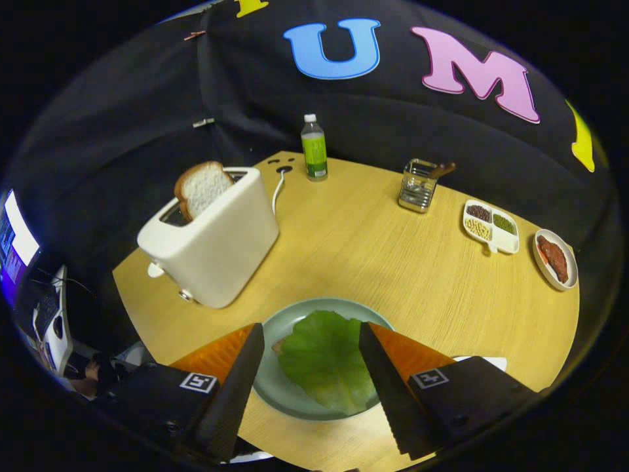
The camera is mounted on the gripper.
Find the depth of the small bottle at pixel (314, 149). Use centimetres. approximately 51.0 cm
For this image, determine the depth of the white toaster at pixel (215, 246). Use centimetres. approximately 25.8 cm
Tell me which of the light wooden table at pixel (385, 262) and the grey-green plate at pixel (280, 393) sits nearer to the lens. the grey-green plate
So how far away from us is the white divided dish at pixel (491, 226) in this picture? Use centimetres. approximately 36.0 cm
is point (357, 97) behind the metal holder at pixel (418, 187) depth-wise yes
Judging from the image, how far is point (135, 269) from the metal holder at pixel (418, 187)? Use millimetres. approximately 703 mm
